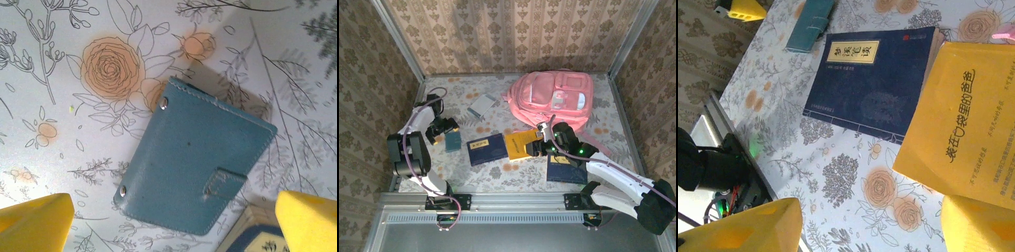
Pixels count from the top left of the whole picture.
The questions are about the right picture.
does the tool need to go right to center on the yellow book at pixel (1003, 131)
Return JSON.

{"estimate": true}

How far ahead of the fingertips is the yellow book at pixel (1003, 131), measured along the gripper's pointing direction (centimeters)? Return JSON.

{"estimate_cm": 10.3}

